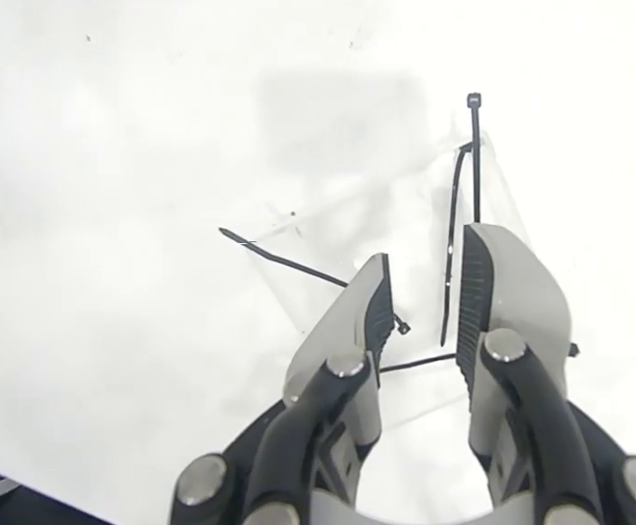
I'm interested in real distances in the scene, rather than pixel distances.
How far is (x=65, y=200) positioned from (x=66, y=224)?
0.036 ft

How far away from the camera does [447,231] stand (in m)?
0.176

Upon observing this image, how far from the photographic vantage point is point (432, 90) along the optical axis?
160mm

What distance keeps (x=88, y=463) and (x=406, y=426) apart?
0.169 metres

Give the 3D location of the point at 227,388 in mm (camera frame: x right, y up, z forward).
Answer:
(-41, -63, 225)

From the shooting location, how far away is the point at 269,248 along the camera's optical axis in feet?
0.647

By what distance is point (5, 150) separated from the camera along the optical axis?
0.208 meters

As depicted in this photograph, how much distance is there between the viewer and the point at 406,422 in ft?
0.690

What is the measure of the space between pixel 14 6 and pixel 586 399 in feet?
0.996

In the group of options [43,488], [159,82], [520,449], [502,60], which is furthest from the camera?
[43,488]

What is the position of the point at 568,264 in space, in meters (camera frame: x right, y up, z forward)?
(0.118, -0.001, 0.167)

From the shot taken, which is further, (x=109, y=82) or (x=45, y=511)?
(x=45, y=511)

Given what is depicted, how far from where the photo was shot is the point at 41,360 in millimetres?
241

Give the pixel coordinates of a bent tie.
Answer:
(453,229)

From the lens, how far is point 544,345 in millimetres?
80

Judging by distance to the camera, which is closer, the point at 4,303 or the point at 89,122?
the point at 89,122

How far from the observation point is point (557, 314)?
0.272 ft

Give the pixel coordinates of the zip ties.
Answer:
(287,262)

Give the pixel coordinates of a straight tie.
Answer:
(475, 168)

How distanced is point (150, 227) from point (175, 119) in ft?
0.162
